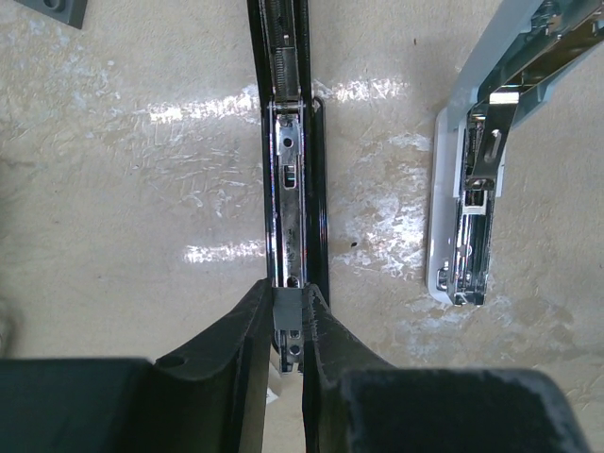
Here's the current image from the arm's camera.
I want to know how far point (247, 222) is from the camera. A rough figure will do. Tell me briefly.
Looks like 21 cm.
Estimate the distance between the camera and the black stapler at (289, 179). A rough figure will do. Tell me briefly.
About 17 cm from the camera.
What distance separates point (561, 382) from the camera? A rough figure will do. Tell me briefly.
Roughly 22 cm from the viewpoint.
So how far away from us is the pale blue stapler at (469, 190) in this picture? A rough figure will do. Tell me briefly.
I'd say 17 cm.
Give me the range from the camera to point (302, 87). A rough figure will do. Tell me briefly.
I'd say 16 cm.
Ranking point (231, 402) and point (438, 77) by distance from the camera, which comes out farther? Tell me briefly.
Point (438, 77) is the more distant one.
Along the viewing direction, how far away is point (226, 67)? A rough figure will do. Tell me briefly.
The depth is 19 cm.
